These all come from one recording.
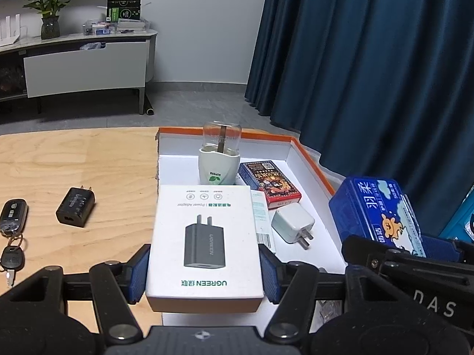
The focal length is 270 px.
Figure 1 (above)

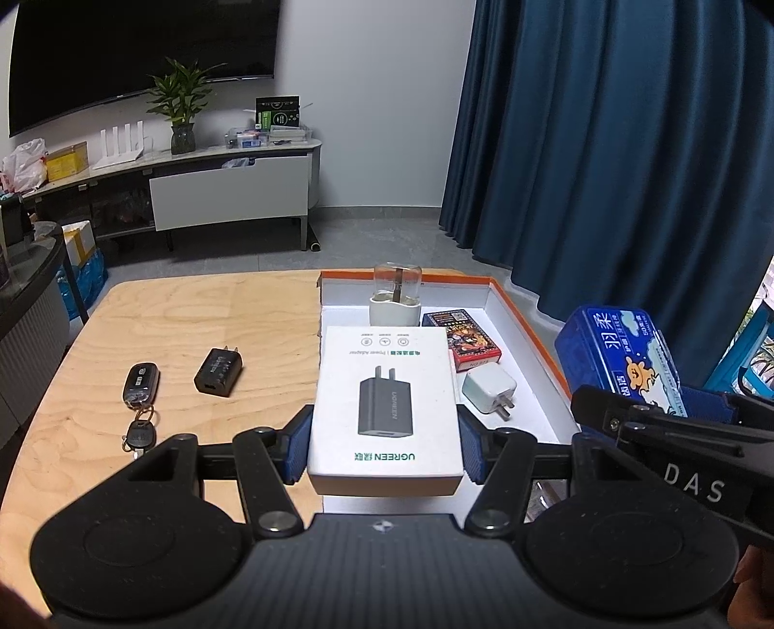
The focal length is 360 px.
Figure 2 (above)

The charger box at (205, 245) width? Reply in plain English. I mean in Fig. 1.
For the charger box at (205, 245), the width is 5.5 centimeters.

